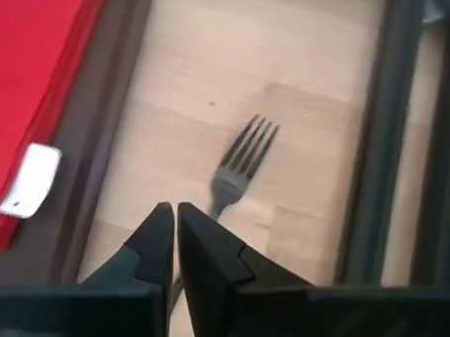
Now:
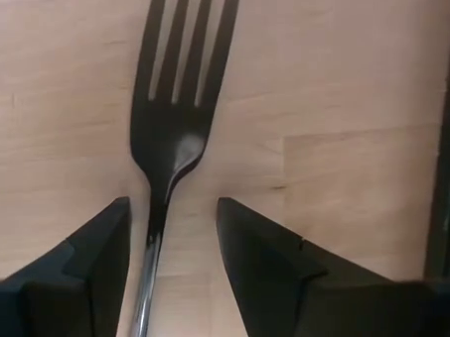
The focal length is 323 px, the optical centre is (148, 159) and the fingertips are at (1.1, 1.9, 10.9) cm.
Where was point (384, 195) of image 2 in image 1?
[315, 251]
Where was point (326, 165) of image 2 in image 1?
[291, 225]
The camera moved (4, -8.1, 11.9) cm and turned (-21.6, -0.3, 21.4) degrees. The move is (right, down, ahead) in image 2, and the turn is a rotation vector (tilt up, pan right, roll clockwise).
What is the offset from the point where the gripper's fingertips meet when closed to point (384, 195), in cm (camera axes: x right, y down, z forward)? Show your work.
In image 1: (315, 251)
Lens distortion: small
Without the rotation = (315, 251) rotated by (21.6, 0.3, -21.4) degrees = (317, 62)
Shift in y = 62 - 195 = -133 px
Pixels from centre = 62 - 159 = -97 px
Depth = (focal length * move down - pixels from centre * move ahead) / shift = (323 * (-8.1) - (-97) * 11.9) / (-133) = (-2616.3 - (-1154.3)) / (-133) = -1462 / (-133) = 11.0 cm
Right of the camera = (x - centre x) * depth / focal length = (384 - 148) * 11.0 / 323 = 8.0 cm
Down from the camera = (y - centre y) * depth / focal length = (195 - 159) * 11.0 / 323 = 1.2 cm
Offset = (right, down, depth) - fingertips = (8.0, 1.2, 11.0) - (1.1, 1.9, 10.9) = (6.9, -0.7, 0.1) cm
Between the fingers? no
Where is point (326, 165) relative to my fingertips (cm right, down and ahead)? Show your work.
In image 1: (291, 225)
Lens distortion: small
Without the rotation = (291, 225) rotated by (21.6, 0.3, -21.4) degrees = (288, 45)
Shift in y = 45 - 165 = -120 px
Pixels from centre = 45 - 159 = -114 px
Depth = (focal length * move down - pixels from centre * move ahead) / shift = (323 * (-8.1) - (-114) * 11.9) / (-120) = (-2616.3 - (-1356.6)) / (-120) = -1259.7 / (-120) = 10.5 cm
Right of the camera = (x - centre x) * depth / focal length = (326 - 148) * 10.5 / 323 = 5.8 cm
Down from the camera = (y - centre y) * depth / focal length = (165 - 159) * 10.5 / 323 = 0.2 cm
Offset = (right, down, depth) - fingertips = (5.8, 0.2, 10.5) - (1.1, 1.9, 10.9) = (4.7, -1.7, -0.4) cm
Between the fingers? maybe
